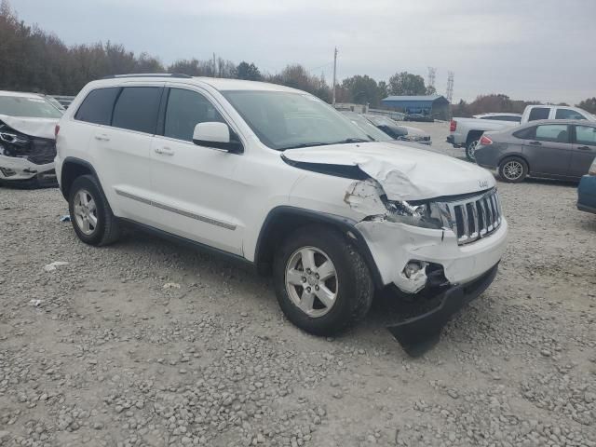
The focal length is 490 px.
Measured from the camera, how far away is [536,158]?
1134 centimetres

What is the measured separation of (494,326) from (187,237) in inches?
104

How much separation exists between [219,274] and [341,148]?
1.81 meters

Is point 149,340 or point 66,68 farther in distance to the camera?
point 66,68

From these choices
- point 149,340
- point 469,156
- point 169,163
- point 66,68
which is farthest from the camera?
point 66,68

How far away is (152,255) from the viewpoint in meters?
5.30

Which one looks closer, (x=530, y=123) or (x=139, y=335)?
(x=139, y=335)

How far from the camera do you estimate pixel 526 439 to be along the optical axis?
2.63 meters

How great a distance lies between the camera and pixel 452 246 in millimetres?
3160

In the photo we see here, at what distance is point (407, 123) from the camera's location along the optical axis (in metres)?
47.7

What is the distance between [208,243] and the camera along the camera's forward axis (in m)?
4.16

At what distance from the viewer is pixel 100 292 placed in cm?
432

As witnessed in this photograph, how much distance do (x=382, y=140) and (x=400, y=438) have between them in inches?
112

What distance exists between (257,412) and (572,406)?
1851mm

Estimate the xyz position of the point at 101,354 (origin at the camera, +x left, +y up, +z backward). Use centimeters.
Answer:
(132, -88, -331)

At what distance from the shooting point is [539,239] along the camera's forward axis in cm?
645

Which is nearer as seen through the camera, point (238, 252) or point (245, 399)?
point (245, 399)

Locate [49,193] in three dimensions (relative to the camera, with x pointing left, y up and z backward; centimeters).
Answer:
(430, 52, -855)

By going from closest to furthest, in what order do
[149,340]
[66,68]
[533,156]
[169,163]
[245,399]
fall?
[245,399] → [149,340] → [169,163] → [533,156] → [66,68]

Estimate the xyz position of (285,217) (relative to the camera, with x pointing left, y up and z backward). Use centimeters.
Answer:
(9, 4, -359)

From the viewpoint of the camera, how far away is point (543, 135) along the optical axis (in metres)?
11.3

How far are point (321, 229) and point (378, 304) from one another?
3.64 feet

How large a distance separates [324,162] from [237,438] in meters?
1.81
